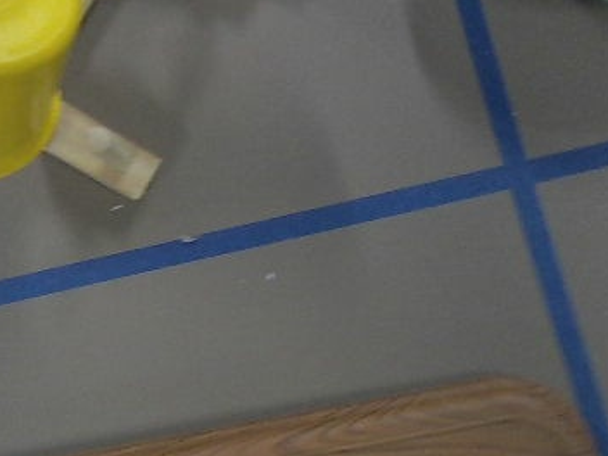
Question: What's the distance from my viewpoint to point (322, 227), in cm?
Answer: 32.4

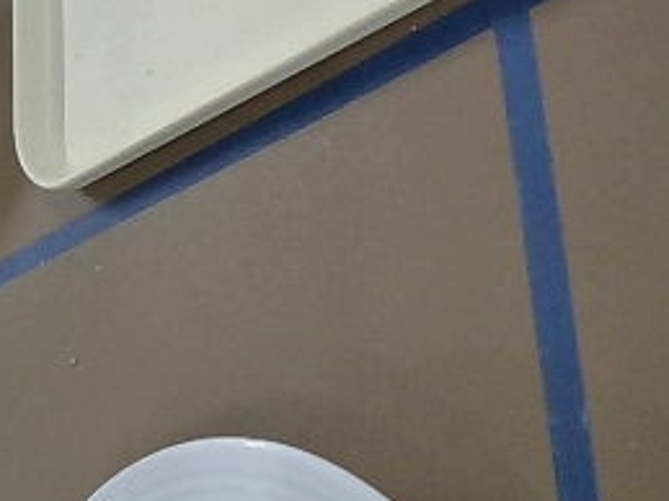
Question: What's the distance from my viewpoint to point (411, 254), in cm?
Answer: 30.4

